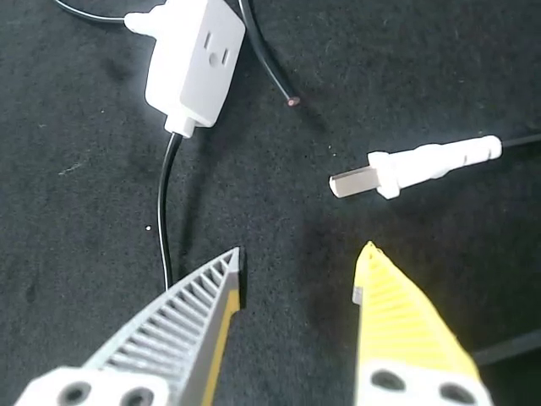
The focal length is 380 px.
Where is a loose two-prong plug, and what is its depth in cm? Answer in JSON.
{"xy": [413, 164], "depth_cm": 12.7}
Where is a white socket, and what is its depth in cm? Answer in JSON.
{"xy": [191, 63], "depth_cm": 14.9}
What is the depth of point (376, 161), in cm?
13.1
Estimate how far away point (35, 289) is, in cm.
19.3
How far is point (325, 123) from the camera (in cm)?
15.4
